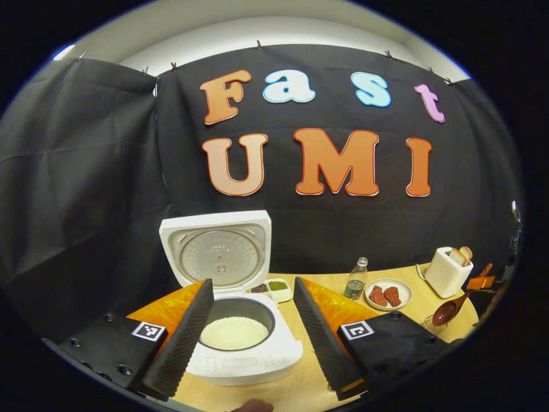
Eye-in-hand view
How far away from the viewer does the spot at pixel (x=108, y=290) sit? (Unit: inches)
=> 17.3 in
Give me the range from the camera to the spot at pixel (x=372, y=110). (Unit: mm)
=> 600 mm
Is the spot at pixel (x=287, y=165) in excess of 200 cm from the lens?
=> no
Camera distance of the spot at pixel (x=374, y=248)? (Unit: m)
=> 0.710 m
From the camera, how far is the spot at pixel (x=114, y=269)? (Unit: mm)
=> 506 mm
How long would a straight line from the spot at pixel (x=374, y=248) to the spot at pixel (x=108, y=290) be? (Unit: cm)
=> 117.7 cm
